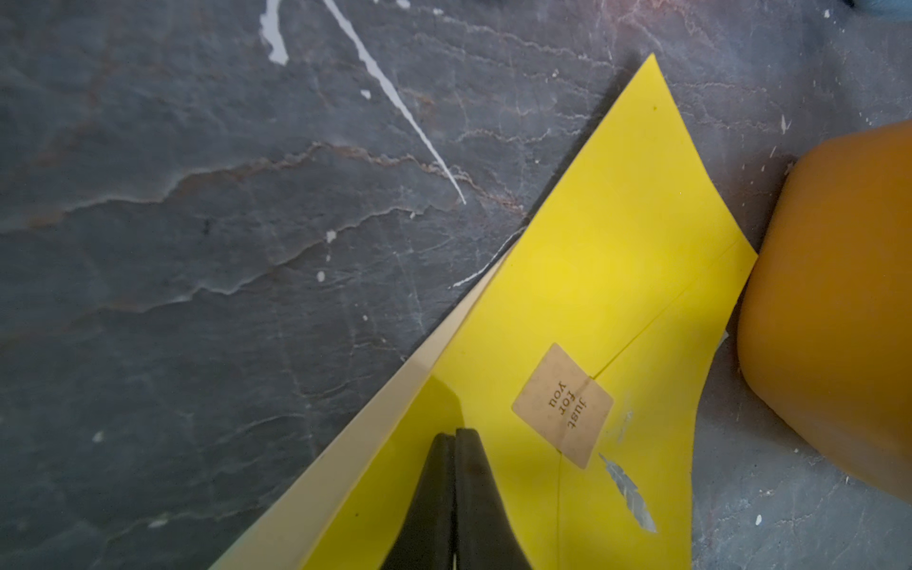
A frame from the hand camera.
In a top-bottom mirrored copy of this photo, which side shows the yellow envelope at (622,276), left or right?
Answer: right
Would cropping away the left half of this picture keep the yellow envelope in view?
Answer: yes
